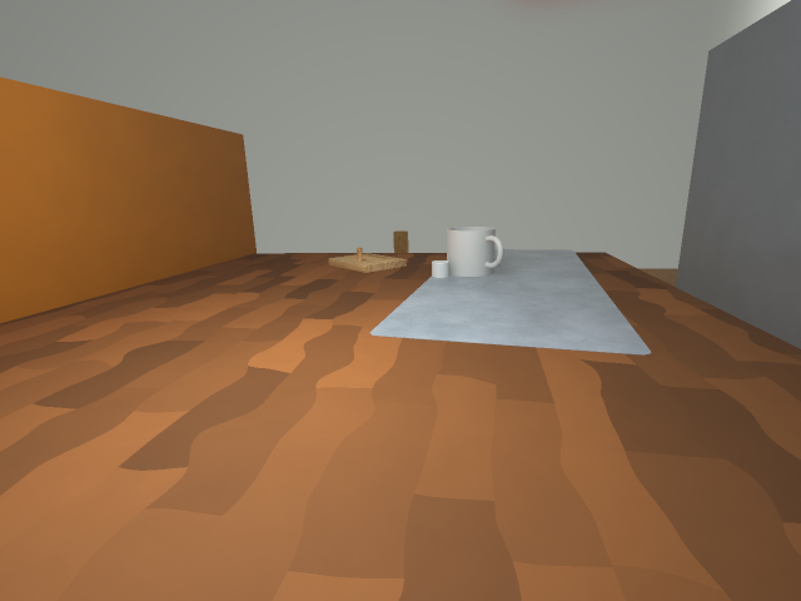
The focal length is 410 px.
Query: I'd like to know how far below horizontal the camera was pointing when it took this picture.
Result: 15 degrees
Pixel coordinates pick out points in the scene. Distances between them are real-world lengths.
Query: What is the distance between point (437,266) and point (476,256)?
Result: 0.07m
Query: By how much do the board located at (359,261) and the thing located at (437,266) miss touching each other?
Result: 0.12m
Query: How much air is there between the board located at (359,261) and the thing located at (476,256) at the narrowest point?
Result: 0.10m
